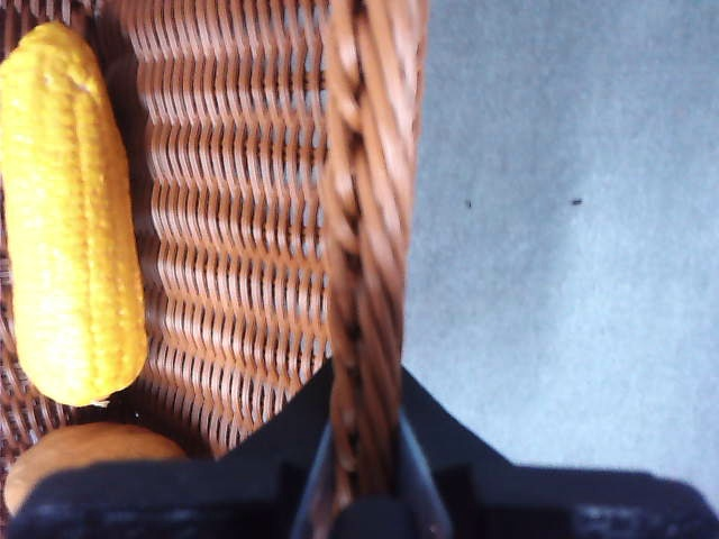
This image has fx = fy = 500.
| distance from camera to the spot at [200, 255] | 189mm. |
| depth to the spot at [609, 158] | 252mm. |
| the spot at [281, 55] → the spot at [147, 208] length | 83mm. |
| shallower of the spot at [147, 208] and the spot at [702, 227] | The spot at [147, 208]. |
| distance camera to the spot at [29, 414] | 223mm. |
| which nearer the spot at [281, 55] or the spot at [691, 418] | The spot at [281, 55]. |
